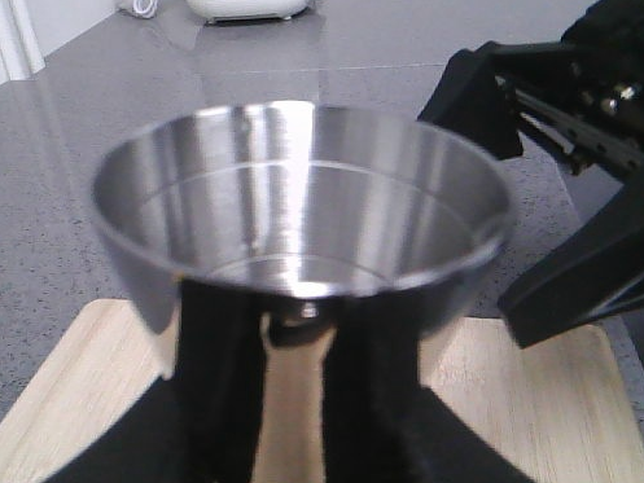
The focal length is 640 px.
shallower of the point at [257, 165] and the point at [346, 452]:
the point at [346, 452]
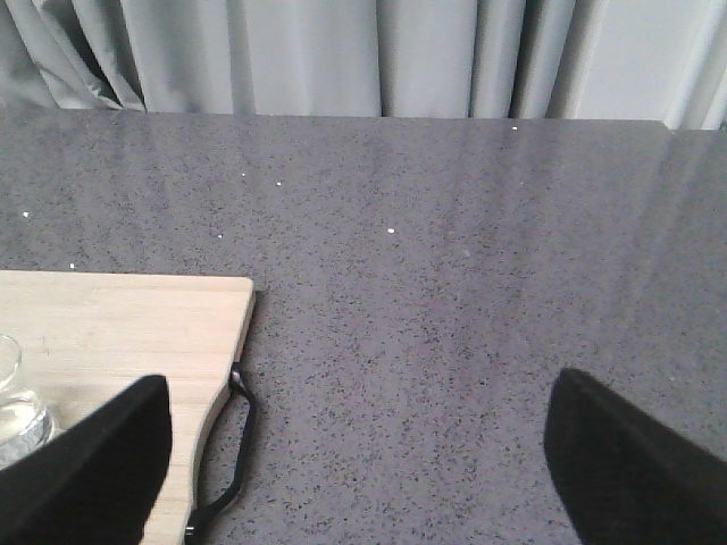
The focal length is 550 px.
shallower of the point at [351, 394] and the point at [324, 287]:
the point at [351, 394]
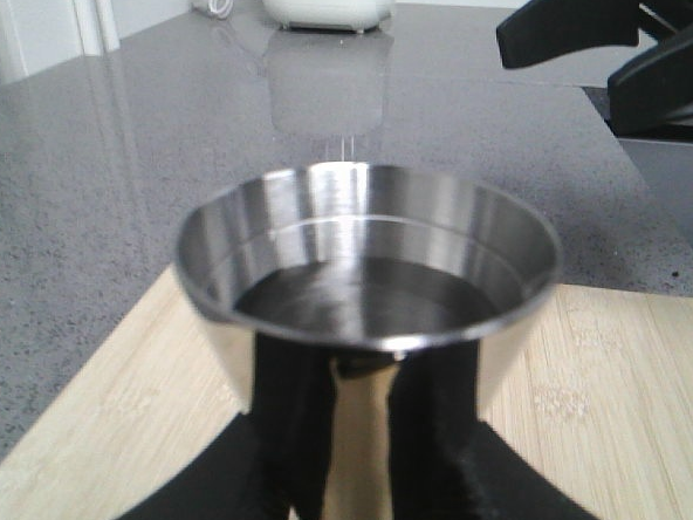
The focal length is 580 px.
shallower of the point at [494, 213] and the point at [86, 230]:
the point at [494, 213]
